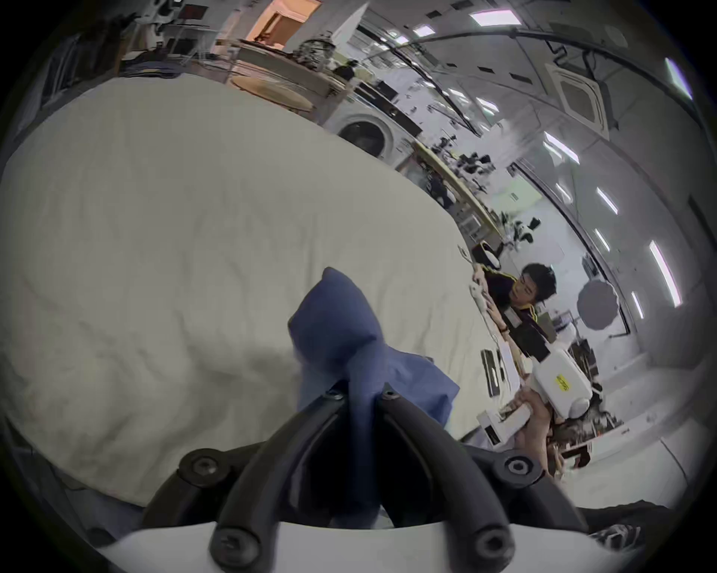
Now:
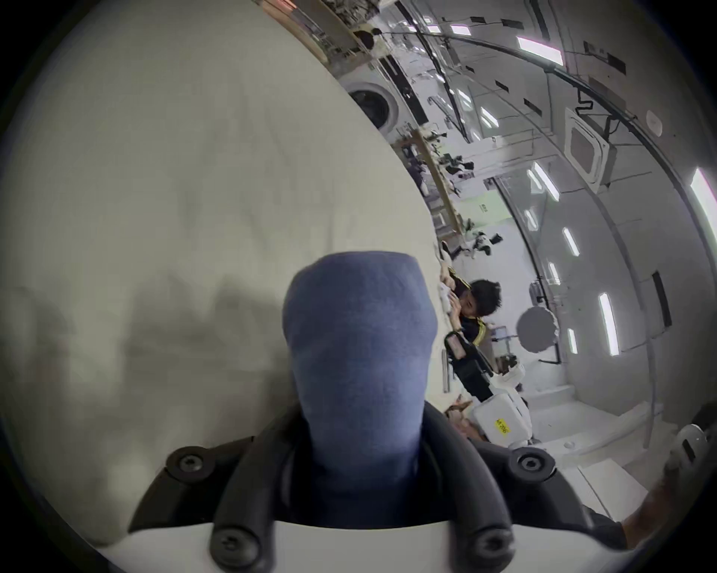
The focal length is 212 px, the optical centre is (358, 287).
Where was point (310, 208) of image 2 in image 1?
[288, 247]
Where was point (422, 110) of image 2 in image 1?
[412, 122]
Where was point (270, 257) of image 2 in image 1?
[251, 292]
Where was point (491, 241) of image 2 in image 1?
[529, 227]
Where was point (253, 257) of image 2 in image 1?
[236, 294]
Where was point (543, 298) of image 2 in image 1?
[598, 269]
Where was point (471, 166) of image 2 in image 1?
[487, 159]
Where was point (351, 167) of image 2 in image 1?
[335, 199]
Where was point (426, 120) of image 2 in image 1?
[419, 130]
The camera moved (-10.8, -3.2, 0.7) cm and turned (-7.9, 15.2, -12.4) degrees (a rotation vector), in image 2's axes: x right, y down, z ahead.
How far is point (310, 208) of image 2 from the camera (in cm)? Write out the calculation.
Same point in image 1: (288, 247)
Lens distortion: small
Corrected for the turn = (288, 247) rotated by (7.9, -15.2, 12.4) degrees = (230, 184)
Parallax in x = 230 - 310 = -80 px
Pixels from centre = 230 - 358 = -128 px
Depth = (focal length × move right - pixels from centre × move ahead) / parallax = (212 × (-10.8) - (-128) × 0.7) / (-80) = (-2289.6 - (-89.6)) / (-80) = -2200 / (-80) = 27.5 cm
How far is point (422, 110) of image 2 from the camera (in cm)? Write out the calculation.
Same point in image 1: (412, 122)
Lens distortion: too large to triangulate
Depth ≈ 105.0 cm
